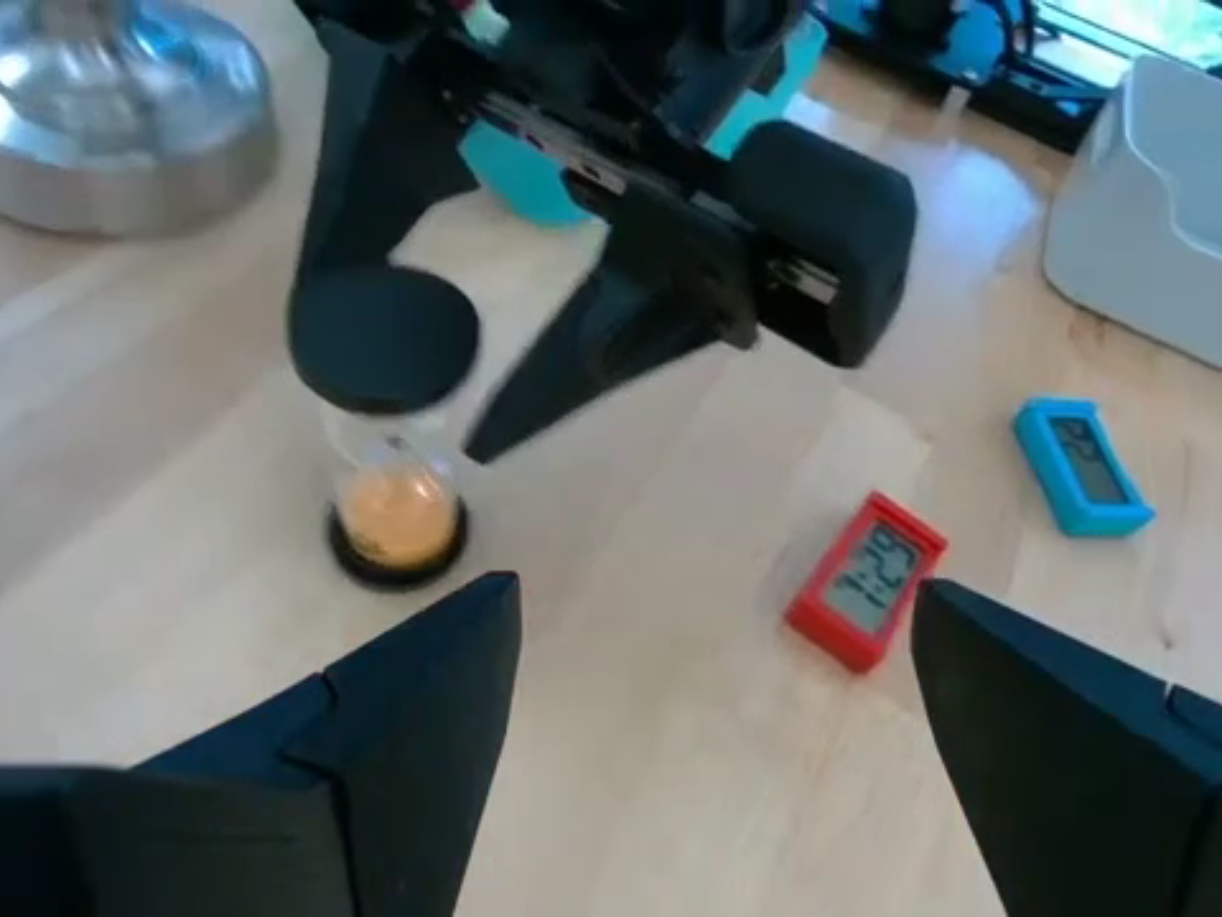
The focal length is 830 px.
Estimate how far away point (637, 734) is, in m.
0.256
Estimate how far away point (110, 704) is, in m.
0.229
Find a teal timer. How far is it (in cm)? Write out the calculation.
Pixel: (1095, 500)
Edge pixels: (1039, 398), (1115, 536)
Apparent size = sqrt((1115 - 1039)^2 + (536 - 398)^2) = 158 px
Physical size ≈ 6.7 cm
Distance = focal length * physical size / apparent size = 830 * 6.7 / 158 = 35.2 cm
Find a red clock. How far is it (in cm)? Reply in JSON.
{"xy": [851, 602], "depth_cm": 28.6}
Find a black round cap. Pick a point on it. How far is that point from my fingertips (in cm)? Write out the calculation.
Where the fingertips would meet: pixel (712, 611), depth ≈ 11.0 cm
Black round cap: pixel (383, 319), depth ≈ 20.3 cm
Ahead = object depth - fingertip depth = 20.3 - 11.0 = 9.3 cm
Right of the fingertips ≈ -7.2 cm
Down from the fingertips ≈ -5.5 cm
Total distance = sqrt(ahead^2 + right^2 + down^2) = sqrt(9.3^2 + (-7.2)^2 + (-5.5)^2) = 13.0 cm
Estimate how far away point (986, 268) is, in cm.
44.5
